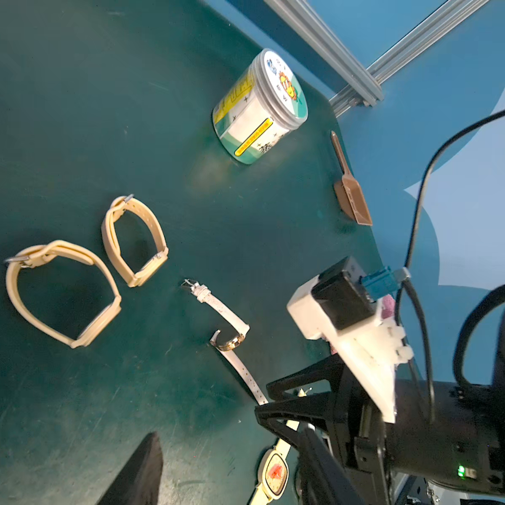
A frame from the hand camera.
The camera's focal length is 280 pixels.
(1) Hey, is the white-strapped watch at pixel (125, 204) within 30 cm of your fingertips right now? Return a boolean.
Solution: True
